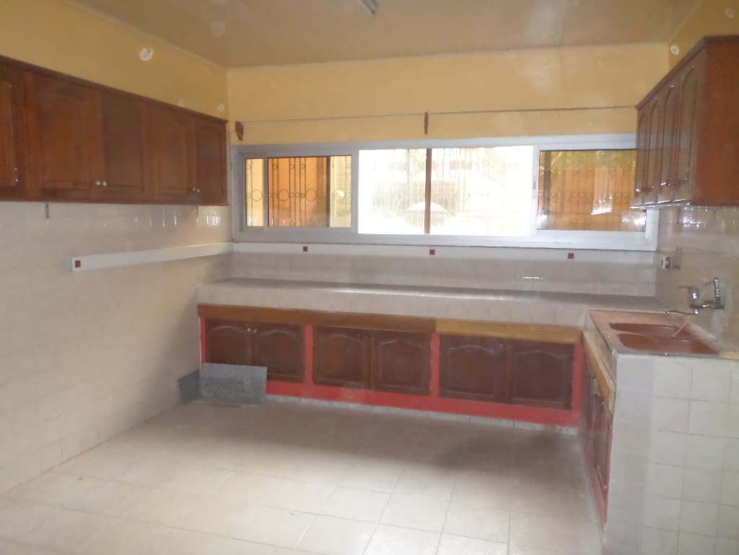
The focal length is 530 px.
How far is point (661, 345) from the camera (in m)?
2.471
